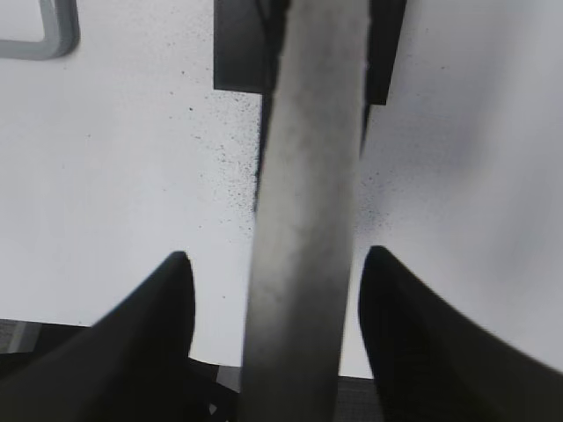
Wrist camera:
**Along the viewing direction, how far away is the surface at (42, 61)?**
I'd estimate 7.7 in.

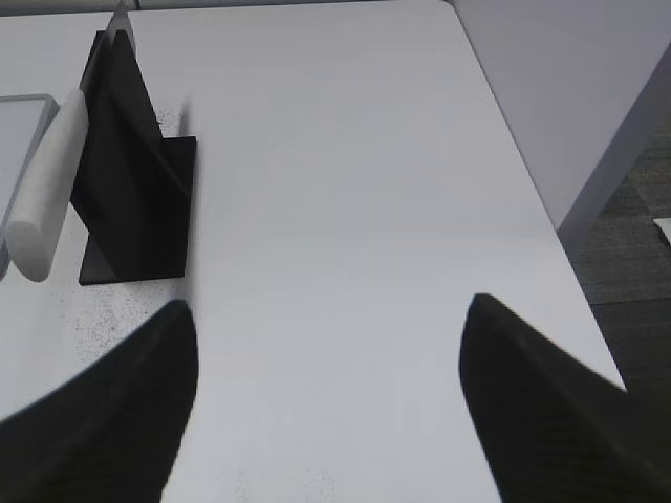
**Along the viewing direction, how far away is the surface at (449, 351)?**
I'd estimate 14.5 in.

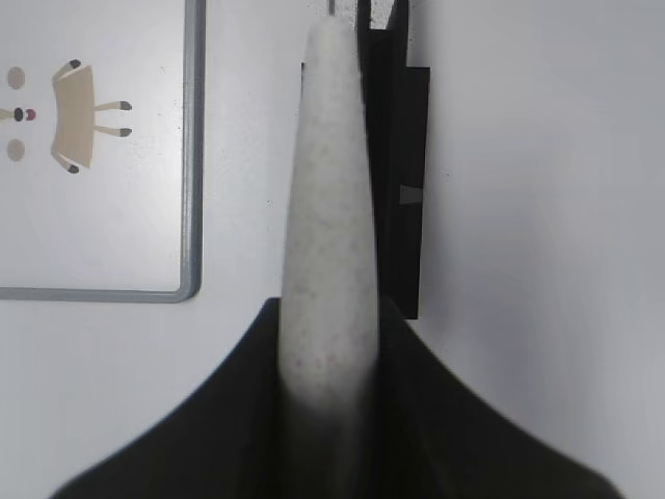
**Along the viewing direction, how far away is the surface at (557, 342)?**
I'd estimate 13.0 in.

